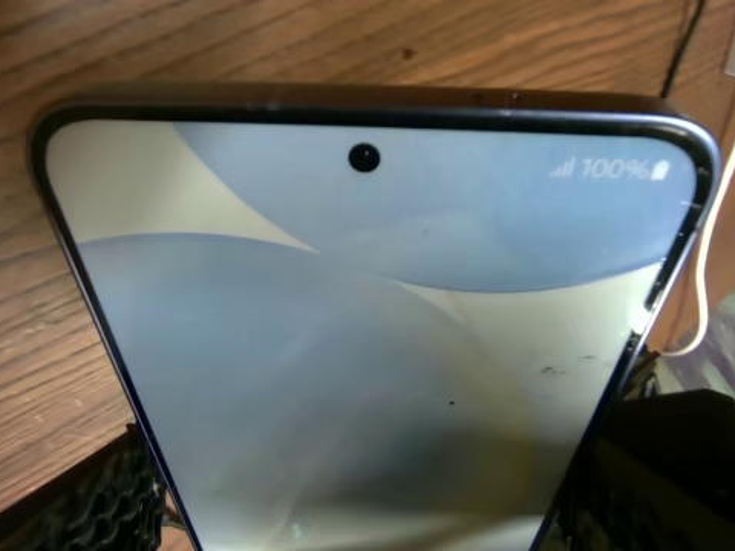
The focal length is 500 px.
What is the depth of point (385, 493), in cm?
8.9
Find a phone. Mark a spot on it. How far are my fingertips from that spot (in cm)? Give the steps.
Where the fingertips would meet: at (365, 452), depth ≈ 9.5 cm
Phone: at (374, 259), depth ≈ 6.3 cm
Forward = object depth − fingertip depth = 6.3 − 9.5 = -3.2 cm
Right of the fingertips ≈ 0.1 cm
Down from the fingertips ≈ -3.6 cm
Total distance = √(forward² + right² + down²) = √((-3.2)² + 0.1² + (-3.6)²) = 4.8 cm
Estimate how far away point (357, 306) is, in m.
0.067
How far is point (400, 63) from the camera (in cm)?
19.0
